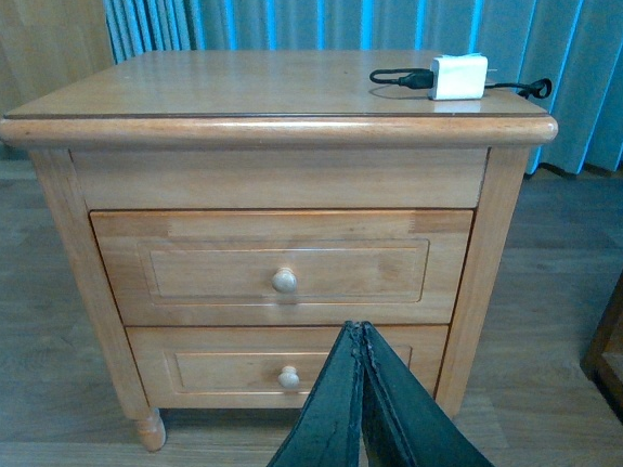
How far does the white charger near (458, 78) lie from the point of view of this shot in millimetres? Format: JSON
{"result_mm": 400}

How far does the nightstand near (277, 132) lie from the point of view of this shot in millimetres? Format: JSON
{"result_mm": 361}

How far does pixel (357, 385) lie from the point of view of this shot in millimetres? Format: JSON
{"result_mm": 77}

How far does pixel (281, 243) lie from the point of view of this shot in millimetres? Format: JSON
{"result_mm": 428}

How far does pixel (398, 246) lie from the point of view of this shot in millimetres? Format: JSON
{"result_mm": 431}

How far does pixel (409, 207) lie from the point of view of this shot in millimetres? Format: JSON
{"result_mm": 411}

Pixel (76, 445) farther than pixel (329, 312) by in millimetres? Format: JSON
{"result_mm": 167}

